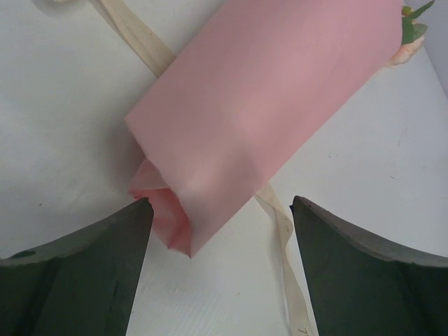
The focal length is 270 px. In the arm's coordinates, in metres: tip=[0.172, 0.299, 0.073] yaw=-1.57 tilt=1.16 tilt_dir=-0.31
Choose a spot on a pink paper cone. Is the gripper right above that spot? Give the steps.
Pink paper cone: at (259, 105)
Where the gripper would land: (209, 205)
Offset right in the picture ~ 0.022 m
Offset up in the picture ~ 0.060 m
Picture right, in the arm's axes = (cos(yaw), sin(yaw)) = (cos(-1.57), sin(-1.57)) = (0.001, -1.000)
Picture up, in the arm's axes = (-sin(yaw), cos(yaw)) = (1.000, 0.001)
Move = offset right * picture right + offset up * picture up = 0.022 * (0.001, -1.000) + 0.060 * (1.000, 0.001) = (0.060, -0.022) m
New position = tip + move = (0.172, 0.299) + (0.060, -0.022) = (0.232, 0.277) m
Length of the move = sqrt(0.060**2 + (-0.022)**2) = 0.064 m
Lined up (within 0.02 m)? 0.064 >= 0.02, so no
